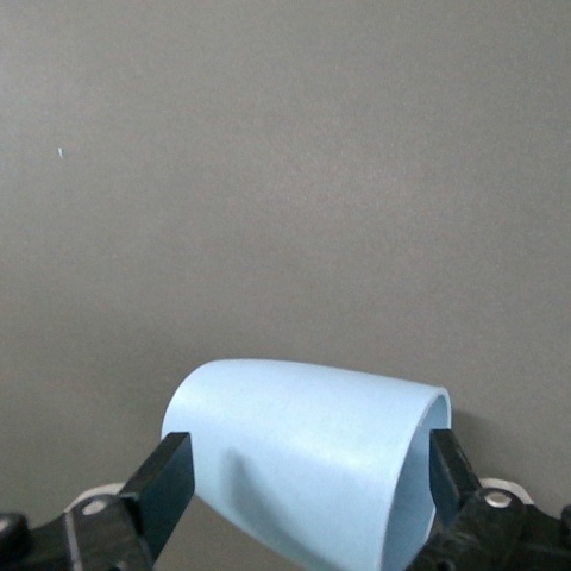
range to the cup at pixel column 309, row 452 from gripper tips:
25 mm
